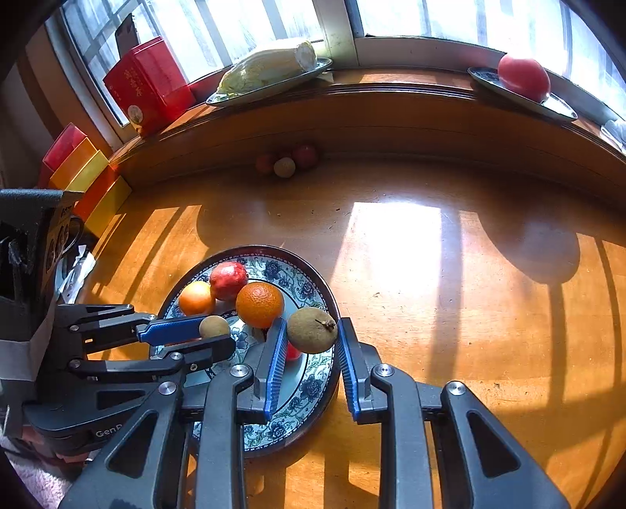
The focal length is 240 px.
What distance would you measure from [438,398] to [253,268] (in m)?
0.179

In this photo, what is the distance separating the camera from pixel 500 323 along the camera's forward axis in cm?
14.0

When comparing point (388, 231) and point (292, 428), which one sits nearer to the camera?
point (292, 428)

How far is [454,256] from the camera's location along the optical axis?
0.594ft

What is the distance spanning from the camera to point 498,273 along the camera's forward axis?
6.35 inches

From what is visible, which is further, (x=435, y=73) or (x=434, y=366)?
(x=435, y=73)

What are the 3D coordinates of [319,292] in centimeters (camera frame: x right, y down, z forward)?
(0.4, 2.2, 17.6)

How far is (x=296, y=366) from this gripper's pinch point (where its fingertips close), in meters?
0.049

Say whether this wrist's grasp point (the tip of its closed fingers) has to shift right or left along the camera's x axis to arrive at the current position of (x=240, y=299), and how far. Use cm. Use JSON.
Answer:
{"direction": "left", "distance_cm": 5.4}

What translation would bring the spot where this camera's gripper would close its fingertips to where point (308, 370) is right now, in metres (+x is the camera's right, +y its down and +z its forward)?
(-0.004, 0.038, 0.025)

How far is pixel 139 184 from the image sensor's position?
43.5 cm

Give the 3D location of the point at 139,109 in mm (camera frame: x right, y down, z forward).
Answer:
(-337, -296, 302)

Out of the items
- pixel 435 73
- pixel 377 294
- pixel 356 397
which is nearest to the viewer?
pixel 356 397

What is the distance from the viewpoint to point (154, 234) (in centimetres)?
30.9

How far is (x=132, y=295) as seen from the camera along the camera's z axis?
252 millimetres

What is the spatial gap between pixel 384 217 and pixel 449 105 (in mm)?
150

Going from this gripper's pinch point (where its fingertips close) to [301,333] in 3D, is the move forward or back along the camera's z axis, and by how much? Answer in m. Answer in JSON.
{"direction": "back", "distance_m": 0.020}

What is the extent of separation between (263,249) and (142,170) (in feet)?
1.373

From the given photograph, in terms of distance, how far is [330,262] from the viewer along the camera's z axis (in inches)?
8.17

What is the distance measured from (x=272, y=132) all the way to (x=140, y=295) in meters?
0.272

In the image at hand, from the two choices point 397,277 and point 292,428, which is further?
point 397,277

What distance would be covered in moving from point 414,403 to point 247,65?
0.323m

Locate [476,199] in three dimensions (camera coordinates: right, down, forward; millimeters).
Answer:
(171, -66, 206)

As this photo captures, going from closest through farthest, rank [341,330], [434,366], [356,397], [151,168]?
[356,397] → [341,330] → [434,366] → [151,168]

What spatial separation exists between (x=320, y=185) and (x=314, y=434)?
0.243 metres

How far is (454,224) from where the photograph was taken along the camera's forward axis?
0.197 m

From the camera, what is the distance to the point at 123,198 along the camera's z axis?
0.435m
